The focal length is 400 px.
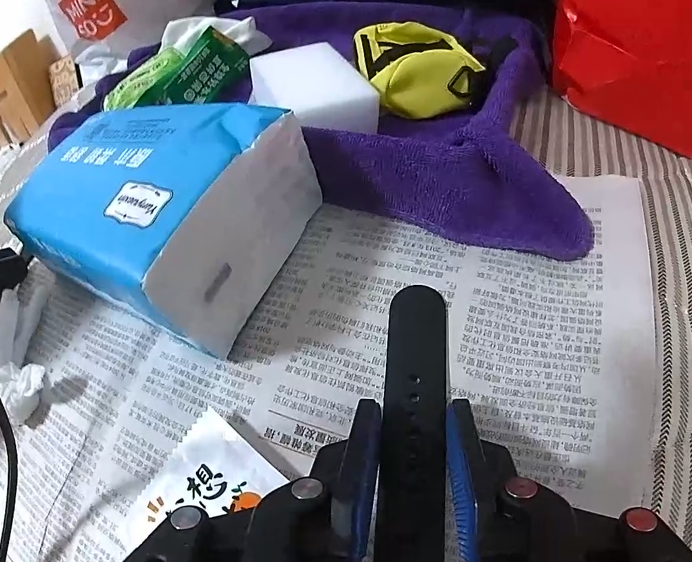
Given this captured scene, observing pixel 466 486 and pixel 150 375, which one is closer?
pixel 466 486

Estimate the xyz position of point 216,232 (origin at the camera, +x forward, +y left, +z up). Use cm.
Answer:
(12.4, 4.2, 1.6)

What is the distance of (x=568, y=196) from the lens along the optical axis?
5.57 inches

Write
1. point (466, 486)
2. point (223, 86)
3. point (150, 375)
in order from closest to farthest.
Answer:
point (466, 486), point (150, 375), point (223, 86)

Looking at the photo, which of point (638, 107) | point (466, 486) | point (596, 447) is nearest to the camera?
point (466, 486)

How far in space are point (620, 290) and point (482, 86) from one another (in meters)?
0.14

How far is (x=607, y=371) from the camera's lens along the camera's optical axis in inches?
4.49

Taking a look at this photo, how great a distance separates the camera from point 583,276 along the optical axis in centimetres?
13.7

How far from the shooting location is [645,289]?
12.6cm

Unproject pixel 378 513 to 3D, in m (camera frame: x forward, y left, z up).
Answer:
(0.097, -0.007, -0.064)

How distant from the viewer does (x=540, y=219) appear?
14.3 centimetres

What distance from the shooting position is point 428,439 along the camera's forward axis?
0.11 meters

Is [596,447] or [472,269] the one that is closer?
[596,447]

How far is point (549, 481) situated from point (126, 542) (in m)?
0.15

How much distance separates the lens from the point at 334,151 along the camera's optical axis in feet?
0.52

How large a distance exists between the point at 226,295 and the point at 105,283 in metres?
0.05

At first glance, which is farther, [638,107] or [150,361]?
[638,107]

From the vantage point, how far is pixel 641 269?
0.426ft

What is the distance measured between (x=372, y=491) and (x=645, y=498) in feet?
0.31

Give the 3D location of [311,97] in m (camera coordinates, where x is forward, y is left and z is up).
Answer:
(0.178, 0.019, 0.088)

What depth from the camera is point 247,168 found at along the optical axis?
0.13m

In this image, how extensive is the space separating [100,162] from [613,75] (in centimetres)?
27.0

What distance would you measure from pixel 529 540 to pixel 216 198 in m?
0.12
